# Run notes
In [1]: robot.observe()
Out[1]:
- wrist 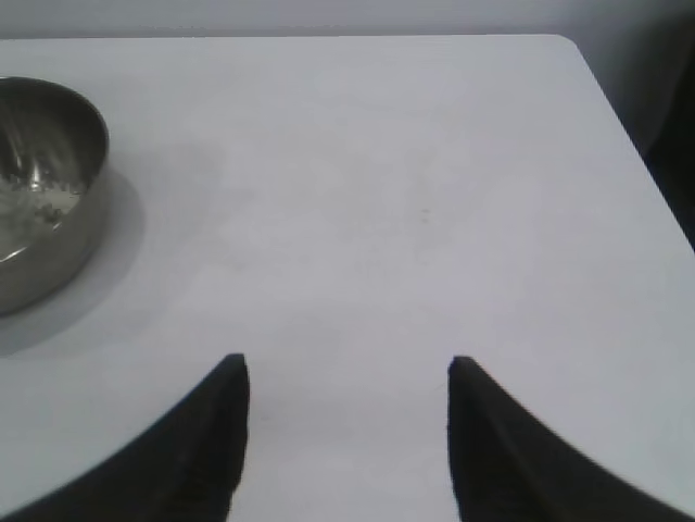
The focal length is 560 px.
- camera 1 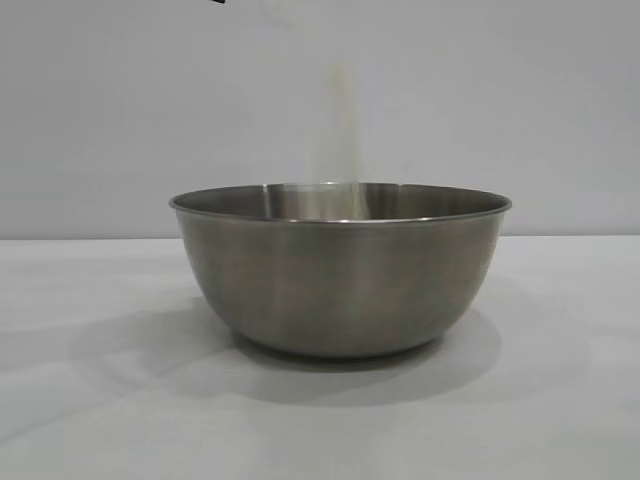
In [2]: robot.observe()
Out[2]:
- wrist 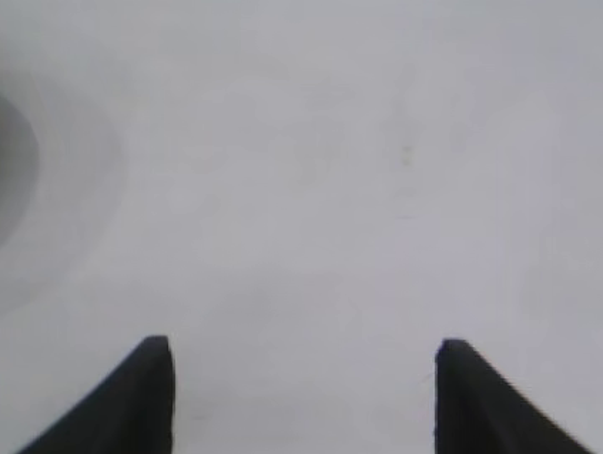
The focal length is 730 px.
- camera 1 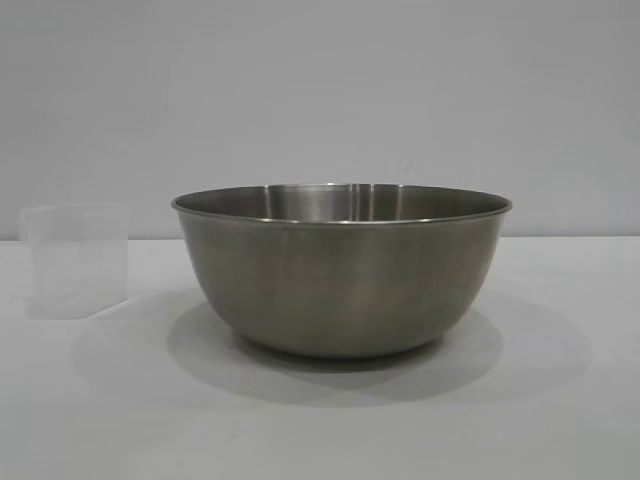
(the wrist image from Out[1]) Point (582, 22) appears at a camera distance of 0.68 m.
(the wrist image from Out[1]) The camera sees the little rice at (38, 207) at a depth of 0.45 m.
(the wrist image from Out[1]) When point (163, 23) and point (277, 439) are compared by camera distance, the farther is point (163, 23).
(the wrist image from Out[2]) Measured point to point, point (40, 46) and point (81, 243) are 0.20 m apart.
